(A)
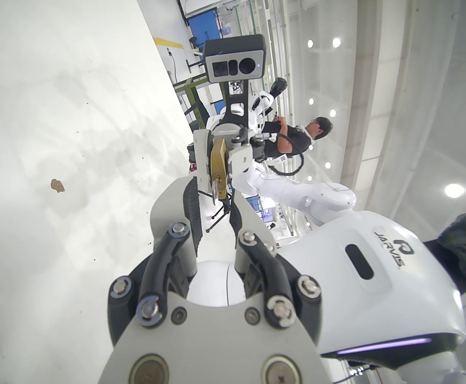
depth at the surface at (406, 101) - 2729 millimeters
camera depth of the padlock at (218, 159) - 138 millimeters
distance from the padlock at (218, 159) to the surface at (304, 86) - 6015 millimeters
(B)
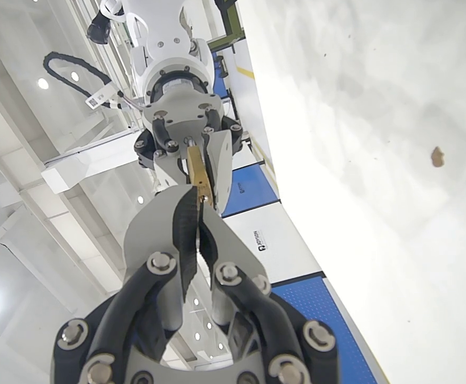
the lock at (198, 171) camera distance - 156 millimeters
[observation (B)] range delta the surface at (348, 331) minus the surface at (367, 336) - 1703 millimeters
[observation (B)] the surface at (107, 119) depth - 5304 millimeters
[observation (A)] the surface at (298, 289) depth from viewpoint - 68 millimeters
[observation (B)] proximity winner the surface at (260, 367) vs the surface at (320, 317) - the surface at (260, 367)
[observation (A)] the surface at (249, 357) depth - 48 millimeters
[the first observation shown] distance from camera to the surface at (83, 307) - 159 millimeters
